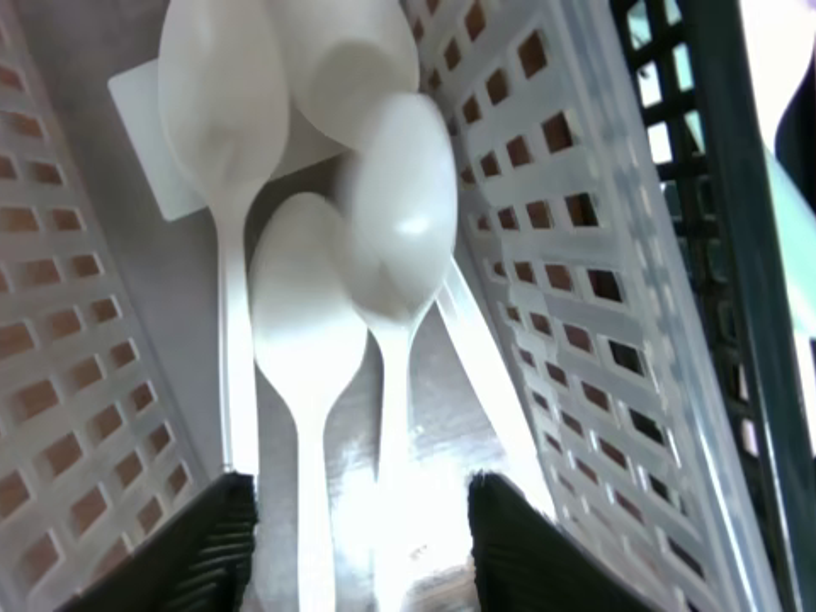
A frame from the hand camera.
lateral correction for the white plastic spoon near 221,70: left
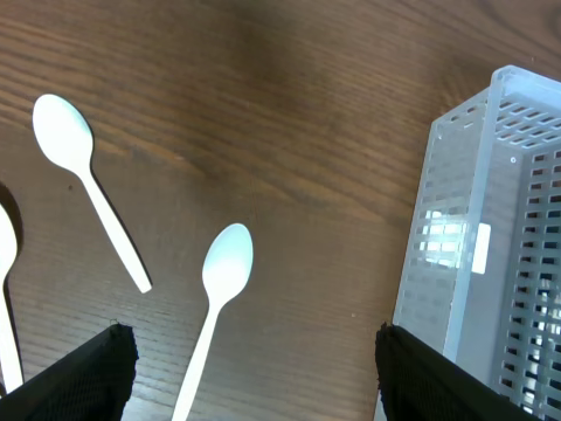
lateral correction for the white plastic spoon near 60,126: left
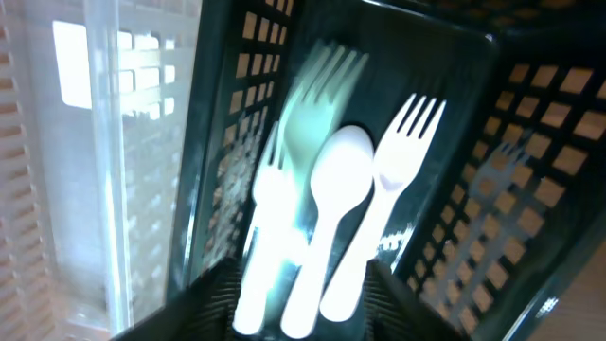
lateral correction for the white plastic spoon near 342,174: right
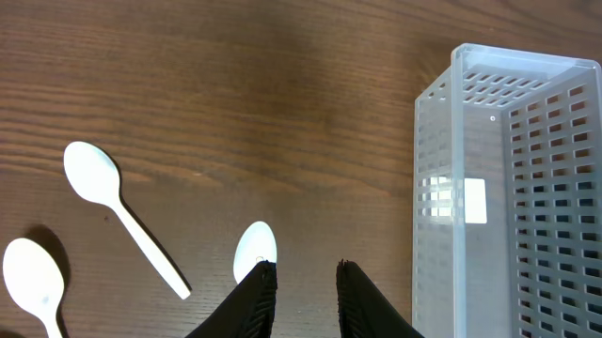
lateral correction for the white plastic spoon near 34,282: left
